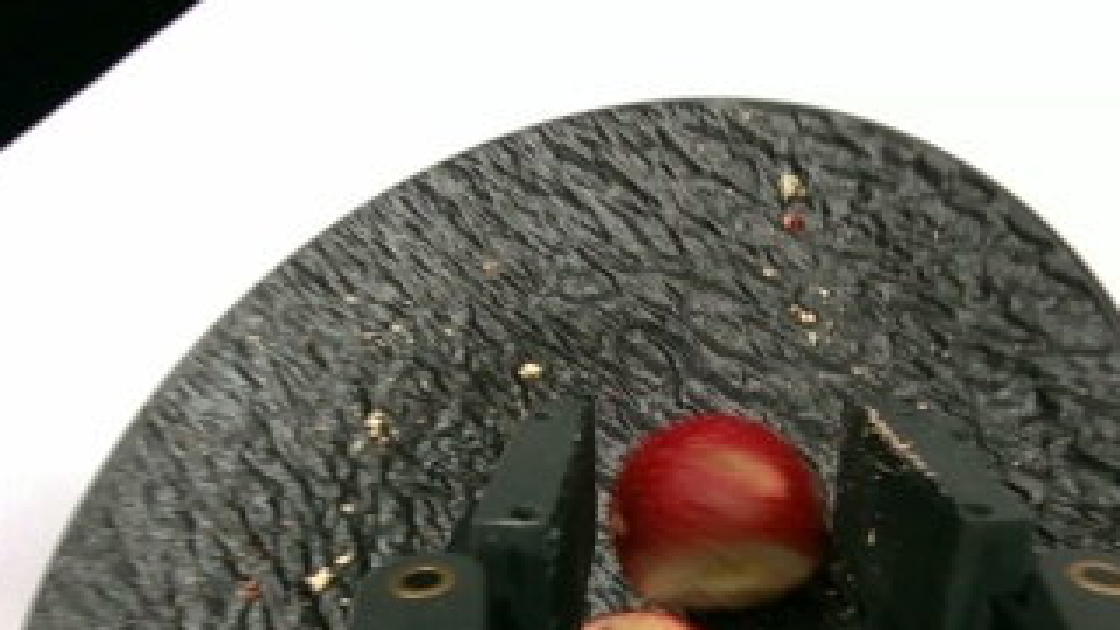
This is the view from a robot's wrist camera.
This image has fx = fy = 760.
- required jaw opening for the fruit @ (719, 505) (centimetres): 2.6
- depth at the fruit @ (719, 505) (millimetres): 89
